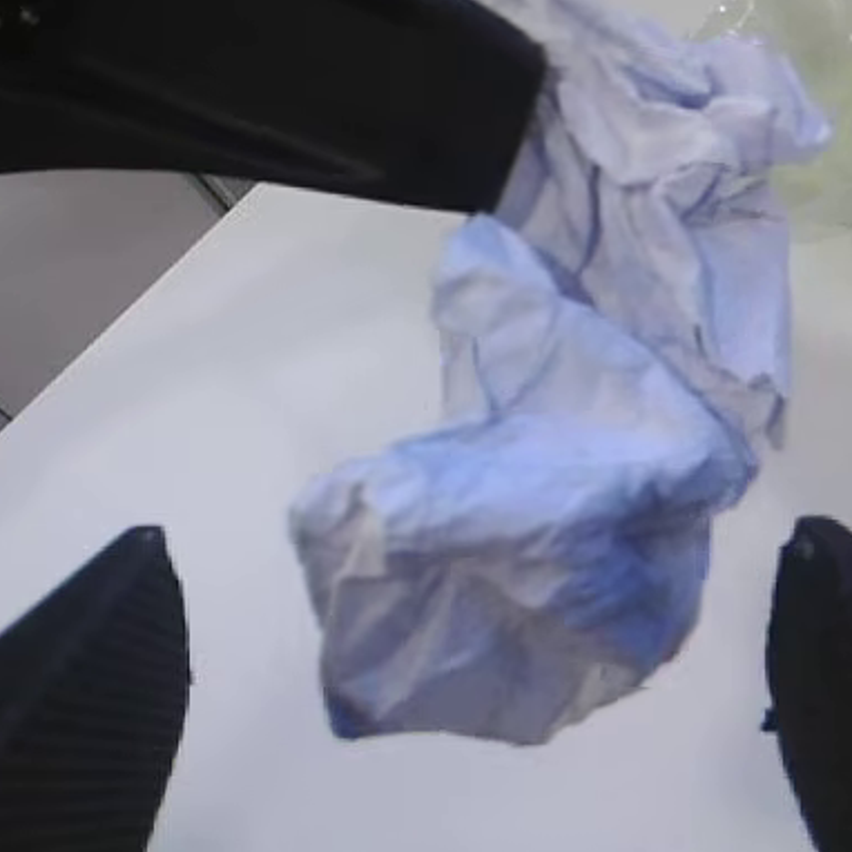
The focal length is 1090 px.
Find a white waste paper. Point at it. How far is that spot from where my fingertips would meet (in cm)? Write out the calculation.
Where the fingertips would meet: pixel (469, 553), depth: about 12.1 cm
White waste paper: pixel (507, 567), depth: about 10.2 cm
Ahead = object depth - fingertip depth = 10.2 - 12.1 = -1.9 cm
Right of the fingertips: about 0.4 cm
Down from the fingertips: about -0.3 cm
Total distance = sqrt(ahead^2 + right^2 + down^2) = sqrt((-1.9)^2 + 0.4^2 + (-0.3)^2) = 2.0 cm
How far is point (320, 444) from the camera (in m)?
0.587
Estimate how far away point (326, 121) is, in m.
0.132
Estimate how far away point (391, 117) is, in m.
0.130
